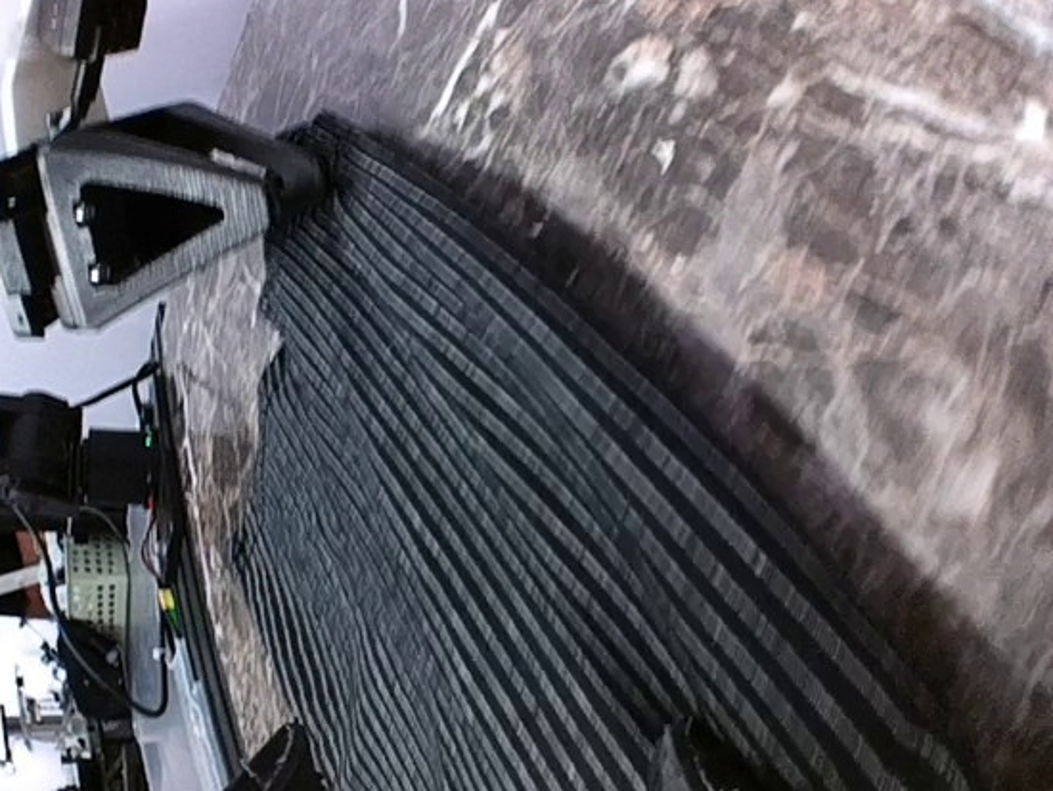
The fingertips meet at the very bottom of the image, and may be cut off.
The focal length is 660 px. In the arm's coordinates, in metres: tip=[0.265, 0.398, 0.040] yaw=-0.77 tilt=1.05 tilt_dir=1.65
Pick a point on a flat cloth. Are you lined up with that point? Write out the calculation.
Flat cloth: pixel (519, 571)
Spot straight below the gripper: (571, 765)
Offset right in the image ≈ -0.014 m
Offset up in the image ≈ 0.034 m
Image right, in the arm's axes = (cos(yaw), sin(yaw)) = (cos(-0.77), sin(-0.77)) = (0.718, -0.696)
Image up, in the arm's axes = (-sin(yaw), cos(yaw)) = (0.696, 0.718)
Move = offset right × image right + offset up × image up = -0.014 × (0.718, -0.696) + 0.034 × (0.696, 0.718) = (0.014, 0.034) m
Goal = tip + move = (0.265, 0.398) + (0.014, 0.034) = (0.279, 0.432) m
Distance to move = √(0.014² + 0.034²) = 0.037 m
Lined up (within 0.02 m)? 0.037 ≥ 0.02, so no
